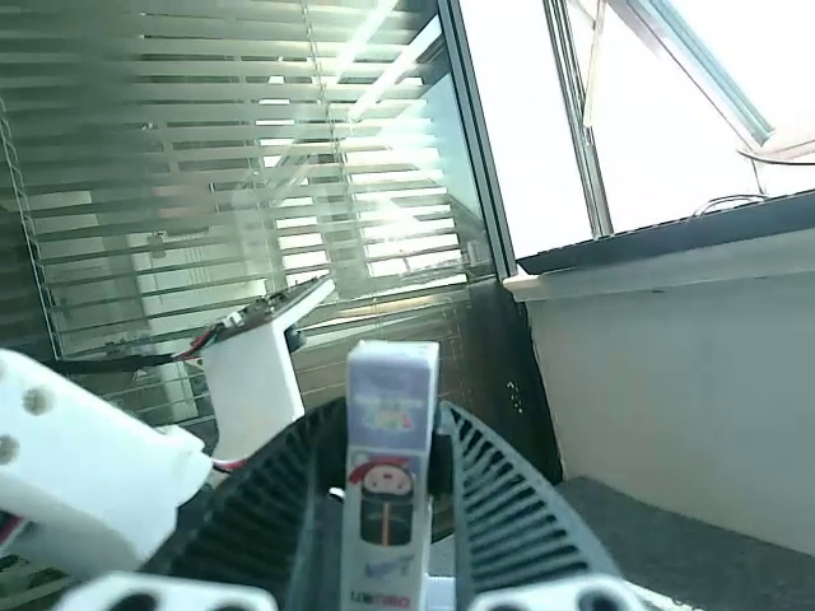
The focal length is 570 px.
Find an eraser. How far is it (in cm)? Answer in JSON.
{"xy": [391, 460], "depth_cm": 11.2}
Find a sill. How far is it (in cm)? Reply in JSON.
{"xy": [664, 241], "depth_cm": 49.3}
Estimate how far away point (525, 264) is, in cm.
65.4
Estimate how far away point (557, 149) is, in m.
0.814
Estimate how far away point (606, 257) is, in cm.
55.4
